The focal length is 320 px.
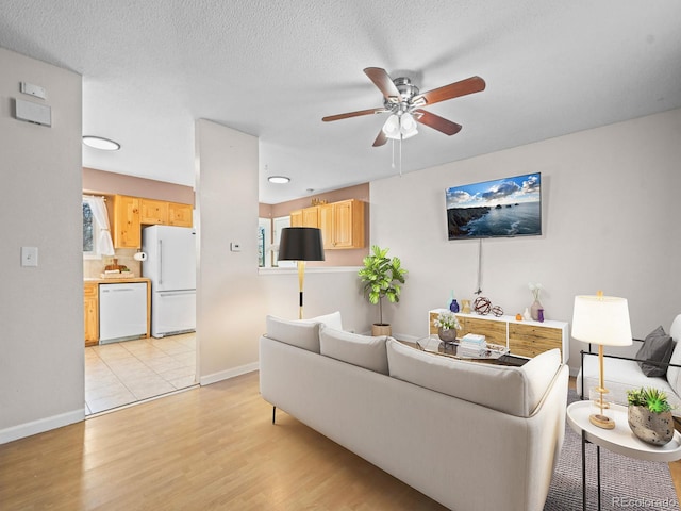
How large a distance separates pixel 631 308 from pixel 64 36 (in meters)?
5.26

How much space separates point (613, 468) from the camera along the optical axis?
1.95 meters

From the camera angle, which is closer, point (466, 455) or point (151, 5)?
point (466, 455)

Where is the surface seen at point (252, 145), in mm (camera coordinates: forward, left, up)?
(3697, 1012, 1270)

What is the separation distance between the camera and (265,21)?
1.94 m

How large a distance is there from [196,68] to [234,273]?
1.96 m

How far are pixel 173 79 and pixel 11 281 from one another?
1.88 m

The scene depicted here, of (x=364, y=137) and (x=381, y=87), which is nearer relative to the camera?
(x=381, y=87)

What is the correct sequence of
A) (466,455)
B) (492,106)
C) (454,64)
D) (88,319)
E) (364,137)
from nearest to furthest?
(466,455), (454,64), (492,106), (364,137), (88,319)

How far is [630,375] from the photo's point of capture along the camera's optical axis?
249 cm

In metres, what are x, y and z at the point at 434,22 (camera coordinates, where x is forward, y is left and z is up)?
(1.93, -0.57, 1.40)

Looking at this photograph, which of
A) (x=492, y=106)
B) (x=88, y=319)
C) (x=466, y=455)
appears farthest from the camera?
(x=88, y=319)

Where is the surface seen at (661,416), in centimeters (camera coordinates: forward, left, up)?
(134, -134, -67)

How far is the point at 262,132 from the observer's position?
3.60m

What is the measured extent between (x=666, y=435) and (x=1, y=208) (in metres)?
3.93

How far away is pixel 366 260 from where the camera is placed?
5.05 metres

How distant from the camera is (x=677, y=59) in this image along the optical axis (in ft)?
7.44

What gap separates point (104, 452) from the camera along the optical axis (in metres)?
2.10

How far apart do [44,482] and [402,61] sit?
344 cm

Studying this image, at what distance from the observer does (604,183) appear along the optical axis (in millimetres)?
3408

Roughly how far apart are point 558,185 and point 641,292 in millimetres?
1364

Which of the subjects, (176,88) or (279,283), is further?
(279,283)

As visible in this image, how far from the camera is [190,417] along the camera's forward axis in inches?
101
